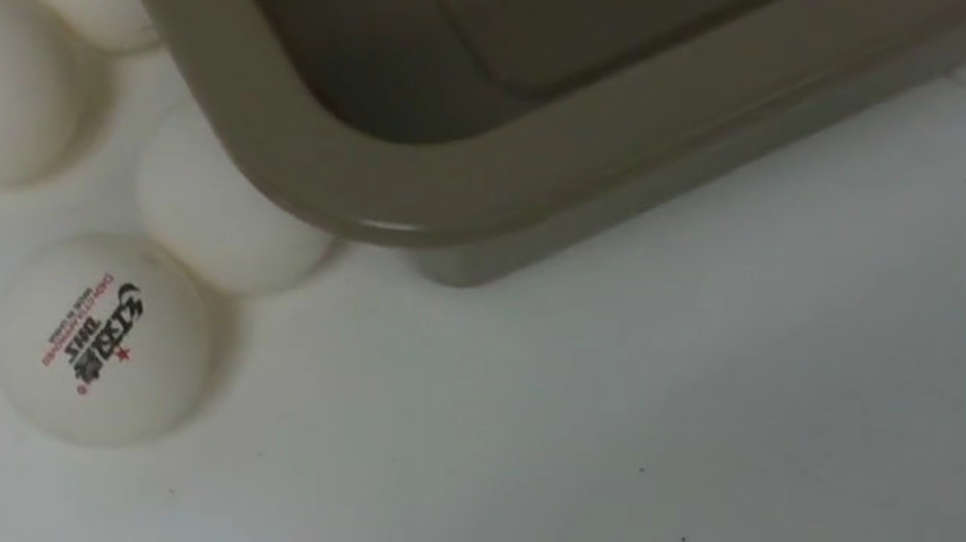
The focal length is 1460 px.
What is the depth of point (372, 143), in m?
0.207
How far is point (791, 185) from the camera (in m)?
0.302
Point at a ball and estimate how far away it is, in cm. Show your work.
Location: (99, 335)
Edges: (100, 236), (100, 445)
Apparent span = 445 − 236 = 209 px
Physical span ≈ 3.8 cm
Depth = focal length × physical span / apparent span = 1460 × 3.8 / 209 = 26.5 cm
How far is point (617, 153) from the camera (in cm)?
20.3
